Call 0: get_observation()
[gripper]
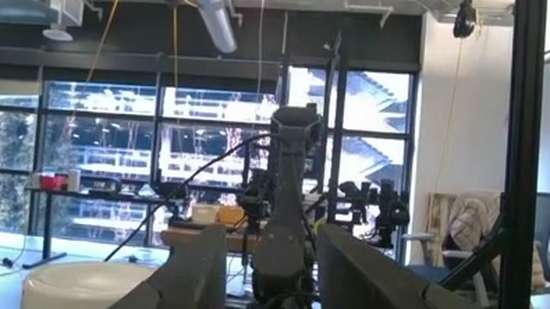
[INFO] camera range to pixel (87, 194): 4.4 m
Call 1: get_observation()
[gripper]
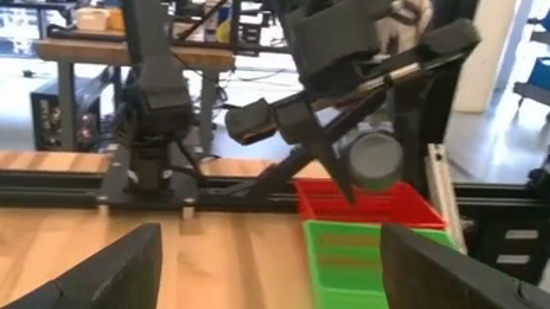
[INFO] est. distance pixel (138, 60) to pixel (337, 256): 0.3 m
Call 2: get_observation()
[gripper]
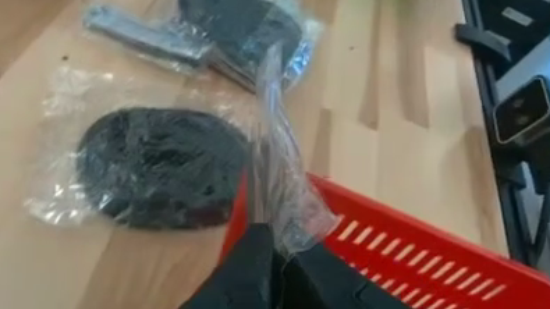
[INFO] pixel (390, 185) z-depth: 0.3 m
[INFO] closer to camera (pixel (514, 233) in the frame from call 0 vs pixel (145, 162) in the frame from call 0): pixel (514, 233) in the frame from call 0
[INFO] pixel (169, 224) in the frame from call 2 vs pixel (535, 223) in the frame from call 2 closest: pixel (169, 224) in the frame from call 2
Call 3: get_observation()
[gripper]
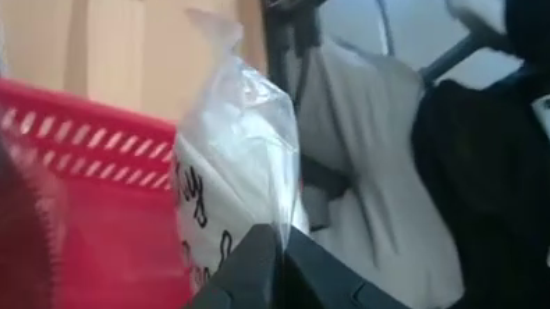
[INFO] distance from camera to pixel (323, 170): 0.8 m
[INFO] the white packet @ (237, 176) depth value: 0.1 m
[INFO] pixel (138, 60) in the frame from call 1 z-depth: 0.5 m
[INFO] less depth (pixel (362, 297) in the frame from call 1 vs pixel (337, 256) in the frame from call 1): pixel (362, 297) in the frame from call 1
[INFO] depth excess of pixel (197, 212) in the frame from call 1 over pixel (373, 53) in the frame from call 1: 0.3 m
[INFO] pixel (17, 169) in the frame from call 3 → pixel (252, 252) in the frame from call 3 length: 0.1 m
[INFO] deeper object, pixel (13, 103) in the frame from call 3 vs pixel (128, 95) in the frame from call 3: pixel (128, 95) in the frame from call 3
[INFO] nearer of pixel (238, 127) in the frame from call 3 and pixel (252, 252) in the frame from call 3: pixel (252, 252) in the frame from call 3
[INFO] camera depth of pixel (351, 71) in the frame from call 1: 0.3 m
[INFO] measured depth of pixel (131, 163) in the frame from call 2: 0.2 m
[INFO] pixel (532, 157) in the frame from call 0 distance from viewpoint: 0.7 m
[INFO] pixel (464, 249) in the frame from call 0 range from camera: 2.9 m
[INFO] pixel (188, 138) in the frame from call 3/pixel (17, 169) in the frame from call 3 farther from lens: pixel (17, 169) in the frame from call 3
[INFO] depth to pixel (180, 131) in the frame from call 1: 0.6 m
